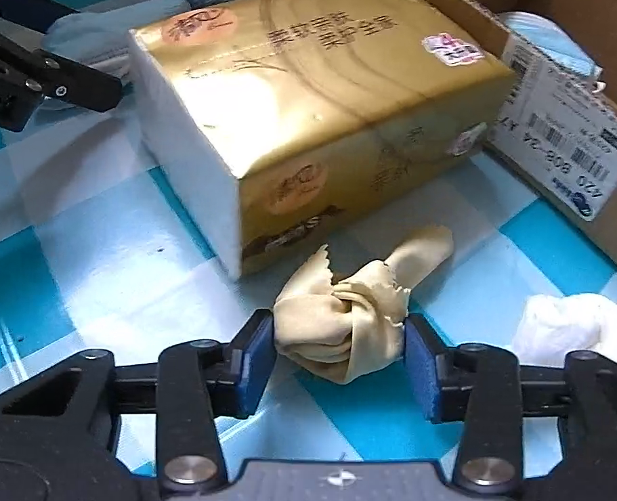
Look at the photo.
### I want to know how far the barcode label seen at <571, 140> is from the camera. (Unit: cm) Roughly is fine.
Close to 20 cm.

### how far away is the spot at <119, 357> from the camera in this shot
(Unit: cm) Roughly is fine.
It's roughly 17 cm from the lens.

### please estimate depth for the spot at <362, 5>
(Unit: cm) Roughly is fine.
Maybe 20 cm.

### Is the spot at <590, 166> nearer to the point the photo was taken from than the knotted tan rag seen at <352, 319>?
No.

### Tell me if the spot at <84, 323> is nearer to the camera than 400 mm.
Yes.

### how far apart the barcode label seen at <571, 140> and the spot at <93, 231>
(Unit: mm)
It comes to 206 mm.

